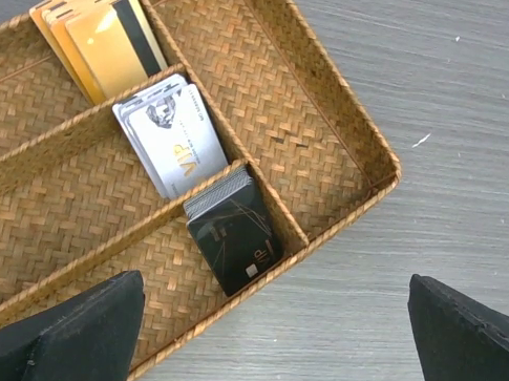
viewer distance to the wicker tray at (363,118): 36.5 centimeters
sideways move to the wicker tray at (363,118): 6.9 centimeters right
